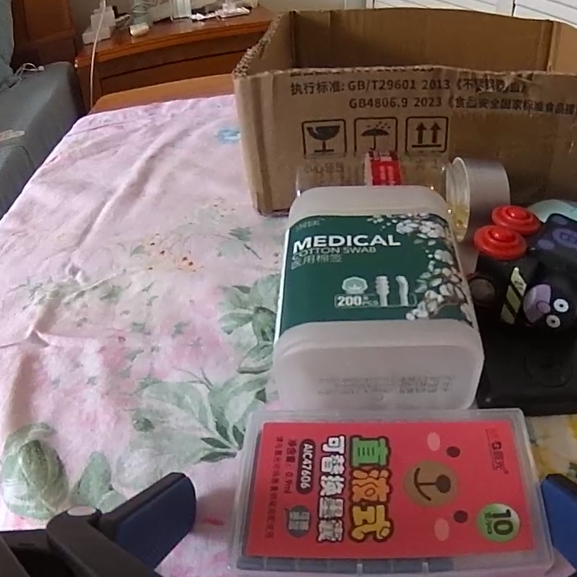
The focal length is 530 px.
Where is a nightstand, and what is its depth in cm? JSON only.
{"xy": [183, 49], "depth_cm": 94.7}
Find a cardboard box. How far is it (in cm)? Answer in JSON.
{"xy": [433, 88], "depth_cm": 21.5}
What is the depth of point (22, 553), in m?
0.08
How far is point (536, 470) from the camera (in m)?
0.16
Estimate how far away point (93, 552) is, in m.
0.08
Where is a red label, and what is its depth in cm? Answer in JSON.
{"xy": [351, 490], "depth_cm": 14.5}
